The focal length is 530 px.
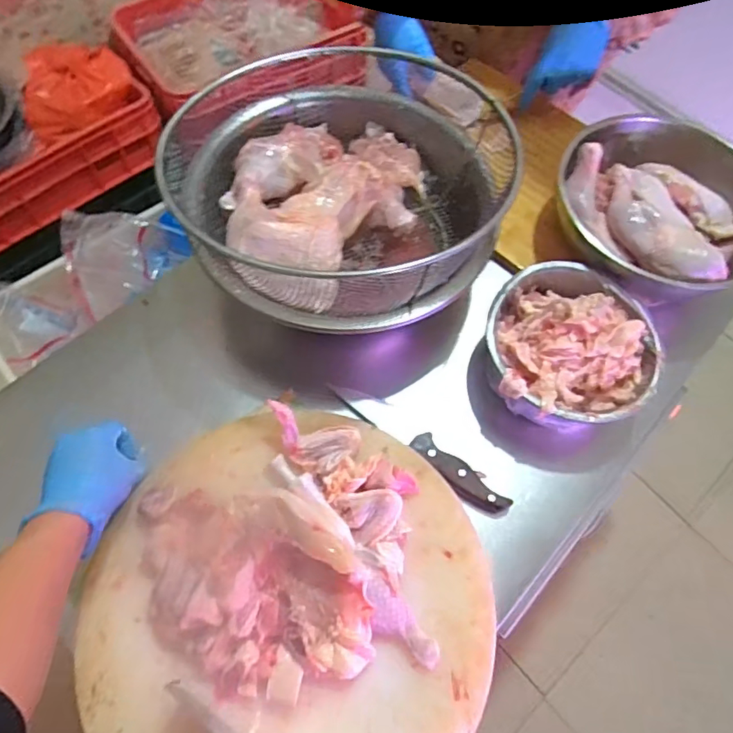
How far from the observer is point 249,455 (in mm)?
597

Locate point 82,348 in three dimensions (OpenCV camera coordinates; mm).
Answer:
(-358, -23, 666)

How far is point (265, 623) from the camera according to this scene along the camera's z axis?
50.5 cm

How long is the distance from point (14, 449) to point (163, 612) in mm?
286

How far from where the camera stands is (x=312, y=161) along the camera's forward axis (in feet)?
2.318

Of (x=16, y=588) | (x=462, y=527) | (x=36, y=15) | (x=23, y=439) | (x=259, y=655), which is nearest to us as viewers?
(x=16, y=588)

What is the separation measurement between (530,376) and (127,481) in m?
0.447

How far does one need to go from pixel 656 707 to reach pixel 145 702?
1.597 metres

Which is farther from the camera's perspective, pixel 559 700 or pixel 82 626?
pixel 559 700

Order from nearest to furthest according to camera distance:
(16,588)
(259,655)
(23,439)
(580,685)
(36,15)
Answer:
(16,588) < (259,655) < (23,439) < (36,15) < (580,685)

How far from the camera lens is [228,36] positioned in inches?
60.15

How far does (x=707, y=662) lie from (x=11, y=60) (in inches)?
95.30

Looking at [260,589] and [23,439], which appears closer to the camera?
[260,589]

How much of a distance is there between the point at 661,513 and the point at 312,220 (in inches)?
57.12

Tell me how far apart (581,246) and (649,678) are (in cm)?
148.0

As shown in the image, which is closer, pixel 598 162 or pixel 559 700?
pixel 598 162

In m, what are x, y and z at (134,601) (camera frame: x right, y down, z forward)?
(-0.233, 0.235, 0.530)

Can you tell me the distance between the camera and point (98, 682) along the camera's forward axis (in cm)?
49.5

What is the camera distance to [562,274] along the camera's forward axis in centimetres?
66.0

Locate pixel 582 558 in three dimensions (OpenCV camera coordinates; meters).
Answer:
(0.704, 0.627, 1.723)

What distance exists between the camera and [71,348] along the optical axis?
0.665 metres

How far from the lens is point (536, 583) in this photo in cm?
57.4

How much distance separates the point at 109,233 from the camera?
116.4cm
